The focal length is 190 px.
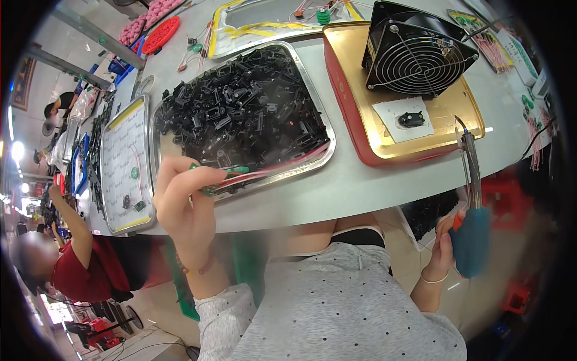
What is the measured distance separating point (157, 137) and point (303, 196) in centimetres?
34.5

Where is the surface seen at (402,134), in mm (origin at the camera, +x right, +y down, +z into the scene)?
(149, -53, 189)

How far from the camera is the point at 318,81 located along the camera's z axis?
0.282 metres

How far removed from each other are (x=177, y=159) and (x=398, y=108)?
0.836 feet

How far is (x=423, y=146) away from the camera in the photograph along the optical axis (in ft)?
0.605

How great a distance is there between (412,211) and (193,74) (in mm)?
1191

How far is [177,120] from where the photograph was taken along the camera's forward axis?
0.940 feet

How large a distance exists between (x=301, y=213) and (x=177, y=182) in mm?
196

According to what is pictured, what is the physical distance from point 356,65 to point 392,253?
108.1 cm

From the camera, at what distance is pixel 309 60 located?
28.7 cm

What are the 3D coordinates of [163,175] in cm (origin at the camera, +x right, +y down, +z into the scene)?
(-10.1, -0.2, 13.5)

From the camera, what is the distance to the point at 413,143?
187 mm

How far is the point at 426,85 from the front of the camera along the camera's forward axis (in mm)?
157

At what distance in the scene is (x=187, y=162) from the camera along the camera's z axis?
135 millimetres

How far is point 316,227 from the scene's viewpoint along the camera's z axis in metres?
0.448

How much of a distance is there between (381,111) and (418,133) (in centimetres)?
5.7

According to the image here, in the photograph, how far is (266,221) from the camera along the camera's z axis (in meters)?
0.287

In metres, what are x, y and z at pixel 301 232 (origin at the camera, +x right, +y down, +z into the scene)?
(0.047, 0.135, 0.448)
